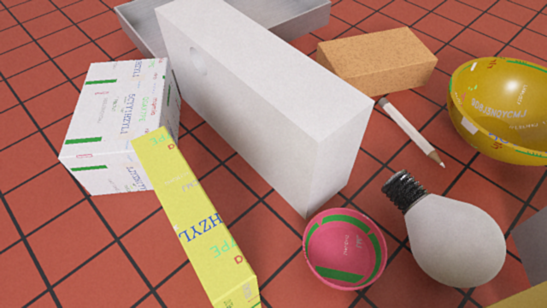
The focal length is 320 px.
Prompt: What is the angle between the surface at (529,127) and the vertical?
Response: 48°.

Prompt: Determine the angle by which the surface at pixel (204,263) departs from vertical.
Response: 90°.

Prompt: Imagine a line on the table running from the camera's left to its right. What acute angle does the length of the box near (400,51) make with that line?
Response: 16°.

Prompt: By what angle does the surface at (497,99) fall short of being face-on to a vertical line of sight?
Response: 45°.

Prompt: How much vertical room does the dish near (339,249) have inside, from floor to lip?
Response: 0.7 in.

